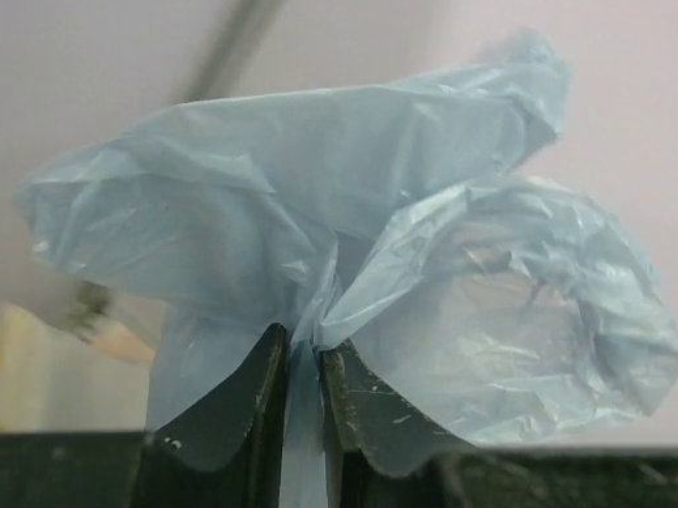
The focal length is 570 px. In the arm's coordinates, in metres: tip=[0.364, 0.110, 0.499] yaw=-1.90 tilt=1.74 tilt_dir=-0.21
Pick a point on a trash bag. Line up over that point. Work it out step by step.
Trash bag: pixel (324, 212)
Spot straight below the gripper: (304, 337)
Offset right in the image ≈ -0.014 m, ignoring height (the point only appears right of the landing spot because of the viewpoint)
Offset up in the image ≈ 0.008 m
Image right, in the arm's axes = (cos(yaw), sin(yaw)) = (cos(-1.90), sin(-1.90)) = (-0.323, -0.946)
Image up, in the arm's axes = (-sin(yaw), cos(yaw)) = (0.946, -0.323)
Move = offset right × image right + offset up × image up = -0.014 × (-0.323, -0.946) + 0.008 × (0.946, -0.323) = (0.012, 0.011) m
New position = tip + move = (0.364, 0.110) + (0.012, 0.011) = (0.376, 0.121) m
Length of the move = √(0.012² + 0.011²) = 0.016 m
Lined up already (within 0.02 m)? 0.016 < 0.02, so yes
